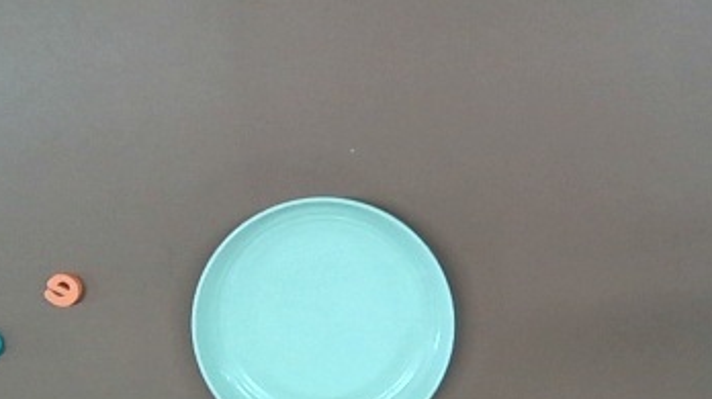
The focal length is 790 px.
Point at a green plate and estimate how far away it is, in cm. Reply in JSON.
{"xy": [322, 324], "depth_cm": 61.9}
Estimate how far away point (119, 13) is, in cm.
59.4
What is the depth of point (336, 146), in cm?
60.8
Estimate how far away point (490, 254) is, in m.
0.620
